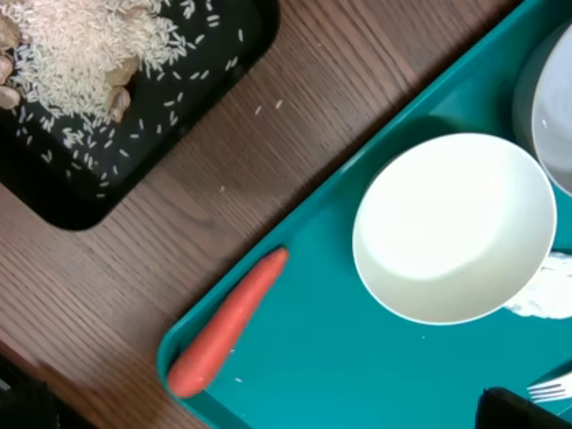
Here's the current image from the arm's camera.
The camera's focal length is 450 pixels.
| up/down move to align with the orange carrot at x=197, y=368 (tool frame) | down by 14.4 centimetres |
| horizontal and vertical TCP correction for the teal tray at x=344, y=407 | right by 6.4 centimetres / down by 20.6 centimetres |
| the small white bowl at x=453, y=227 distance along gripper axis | 20.6 centimetres |
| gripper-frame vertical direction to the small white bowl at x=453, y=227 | down |
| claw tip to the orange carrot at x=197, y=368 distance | 23.2 centimetres |
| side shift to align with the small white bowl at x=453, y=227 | right by 12.7 centimetres |
